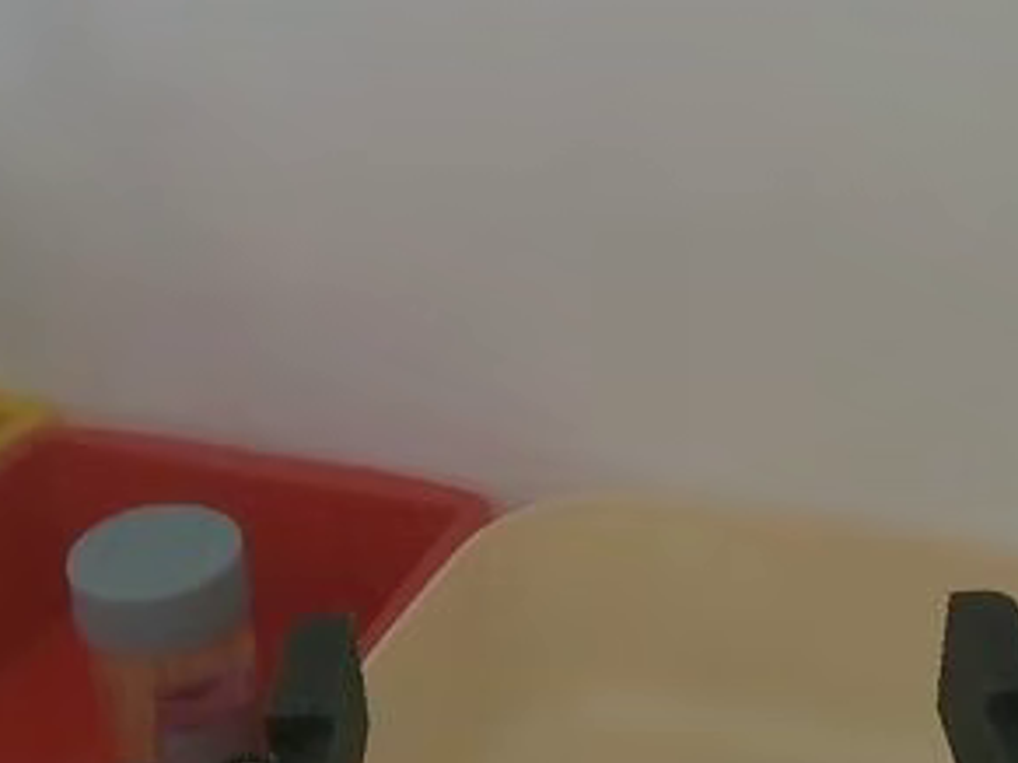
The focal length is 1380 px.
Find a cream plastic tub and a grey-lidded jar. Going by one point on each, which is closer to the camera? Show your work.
Cream plastic tub: at (655, 712), depth: about 44.6 cm
Grey-lidded jar: at (159, 572), depth: about 38.6 cm
Depths: 38.6 < 44.6
Closer to the camera: grey-lidded jar
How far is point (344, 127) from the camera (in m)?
0.434
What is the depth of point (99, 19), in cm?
44.7
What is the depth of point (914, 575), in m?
0.421
